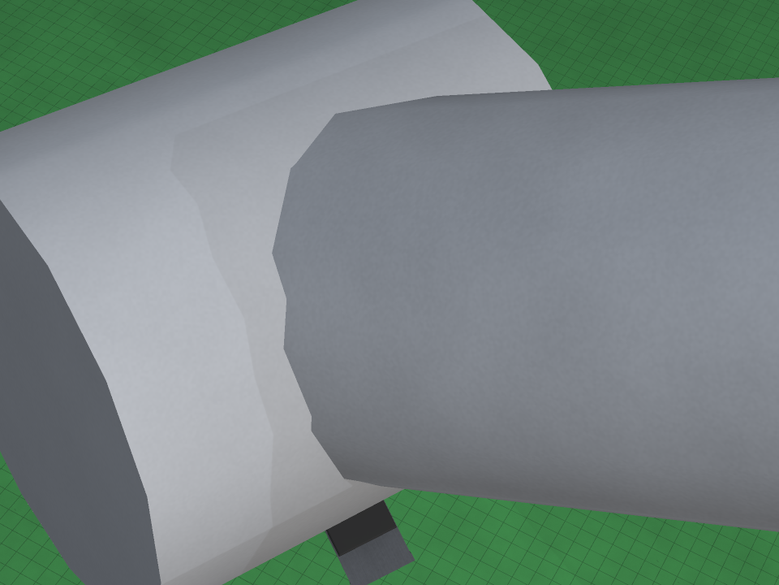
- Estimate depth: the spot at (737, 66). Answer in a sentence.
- The spot at (737, 66) appears at a camera distance of 198.5 cm.
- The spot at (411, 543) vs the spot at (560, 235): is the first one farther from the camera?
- Yes.
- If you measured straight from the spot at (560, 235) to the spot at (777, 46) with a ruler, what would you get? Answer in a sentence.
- A straight line from the spot at (560, 235) to the spot at (777, 46) would be 183.1 cm long.
